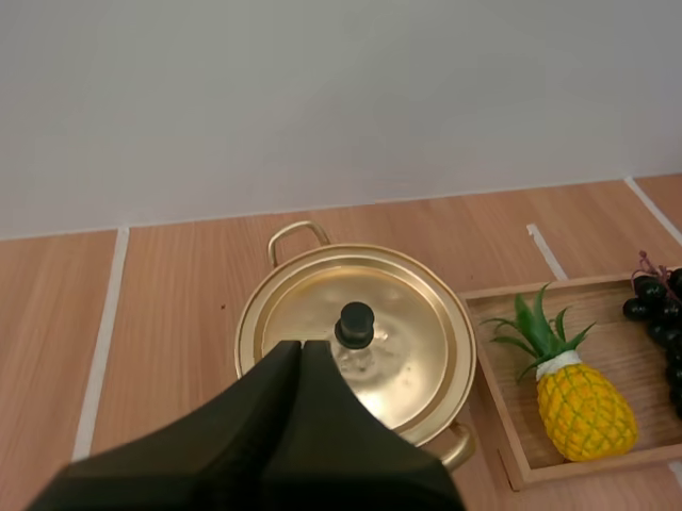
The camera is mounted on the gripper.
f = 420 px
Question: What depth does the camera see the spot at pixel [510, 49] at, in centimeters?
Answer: 35.8 centimeters

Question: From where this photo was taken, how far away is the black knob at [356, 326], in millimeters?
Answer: 273 millimeters

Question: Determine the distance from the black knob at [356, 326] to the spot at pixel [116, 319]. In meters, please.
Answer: 0.245 meters

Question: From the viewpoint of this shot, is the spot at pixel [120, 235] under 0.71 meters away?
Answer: Yes

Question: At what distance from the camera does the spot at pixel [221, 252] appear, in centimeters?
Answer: 43.2 centimeters

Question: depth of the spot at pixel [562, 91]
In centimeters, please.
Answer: 40.4 centimeters

